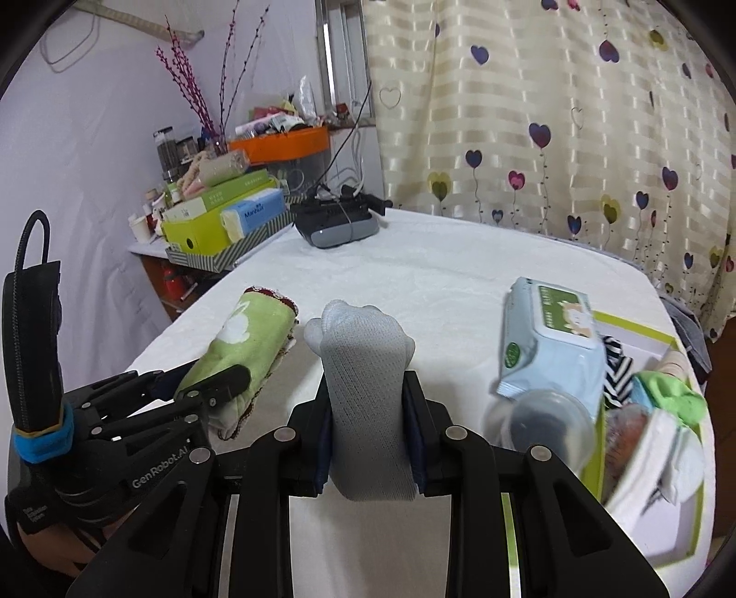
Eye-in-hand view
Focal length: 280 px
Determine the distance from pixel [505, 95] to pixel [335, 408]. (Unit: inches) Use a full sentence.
The distance of pixel [505, 95] from pixel [335, 408] is about 28.3 in.
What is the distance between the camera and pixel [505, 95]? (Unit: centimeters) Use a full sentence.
Seen from the camera, pixel [505, 95] lies at a depth of 45.6 cm.
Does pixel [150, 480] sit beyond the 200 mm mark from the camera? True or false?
False
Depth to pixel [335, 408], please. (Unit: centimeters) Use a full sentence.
The distance between the lens and pixel [335, 408] is 9.4 cm.
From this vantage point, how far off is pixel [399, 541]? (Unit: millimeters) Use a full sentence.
From the viewpoint of this photo, pixel [399, 541] is 145 mm away.
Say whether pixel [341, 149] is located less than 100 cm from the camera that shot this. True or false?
True
